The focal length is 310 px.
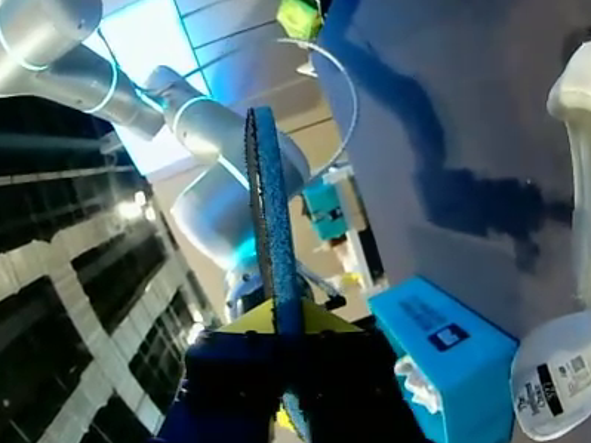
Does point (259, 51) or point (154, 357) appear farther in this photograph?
point (154, 357)

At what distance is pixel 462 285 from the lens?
492 mm

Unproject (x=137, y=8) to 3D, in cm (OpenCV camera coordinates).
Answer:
(-86.1, -110.9, 122.9)

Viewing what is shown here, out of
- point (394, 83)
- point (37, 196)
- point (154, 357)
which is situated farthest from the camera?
point (154, 357)

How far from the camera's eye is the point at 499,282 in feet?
1.217

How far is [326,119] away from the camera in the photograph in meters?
2.207

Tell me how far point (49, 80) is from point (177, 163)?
1866 mm

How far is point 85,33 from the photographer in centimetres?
23.8

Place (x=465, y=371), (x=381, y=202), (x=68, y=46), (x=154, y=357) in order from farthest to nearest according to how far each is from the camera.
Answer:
(x=154, y=357), (x=381, y=202), (x=465, y=371), (x=68, y=46)

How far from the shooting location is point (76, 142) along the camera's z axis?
5063 mm

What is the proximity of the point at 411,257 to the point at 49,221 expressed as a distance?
5.463 meters

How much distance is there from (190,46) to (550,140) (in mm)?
1796

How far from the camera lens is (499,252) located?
35.3cm

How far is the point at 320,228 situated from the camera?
1716mm

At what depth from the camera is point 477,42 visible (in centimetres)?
24.3

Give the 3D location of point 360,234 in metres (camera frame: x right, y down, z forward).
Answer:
(0.389, 0.084, 1.856)

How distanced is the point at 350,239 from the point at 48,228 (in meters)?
4.873

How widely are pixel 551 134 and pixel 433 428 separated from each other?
0.644 metres

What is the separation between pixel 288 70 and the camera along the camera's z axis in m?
1.930

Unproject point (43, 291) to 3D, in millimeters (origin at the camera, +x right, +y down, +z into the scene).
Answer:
(-3791, 1223, 3561)

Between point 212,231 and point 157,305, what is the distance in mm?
6985

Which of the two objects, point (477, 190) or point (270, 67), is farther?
point (270, 67)

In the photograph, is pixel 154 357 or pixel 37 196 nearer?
pixel 37 196
